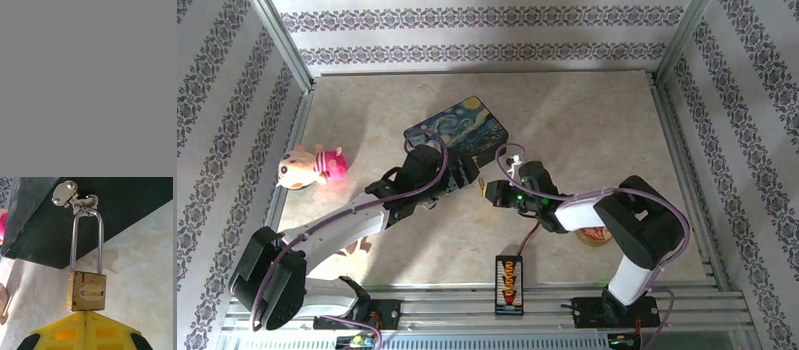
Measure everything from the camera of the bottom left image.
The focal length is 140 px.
Input: What's the lateral misalignment of the little clasp at [65, 193] relative to the jaws in inches?
Output: 0.5 inches to the left
Input: distance gripper fingertips→the padlock at [86, 291]?
Options: 0.1 inches | 0.3 inches | 0.2 inches | 0.7 inches
Output: 0.7 inches
Input: How far forward of the tool tip is the little clasp at [65, 193], along the tool axis?
Options: 2.6 inches | 1.8 inches
Output: 1.8 inches
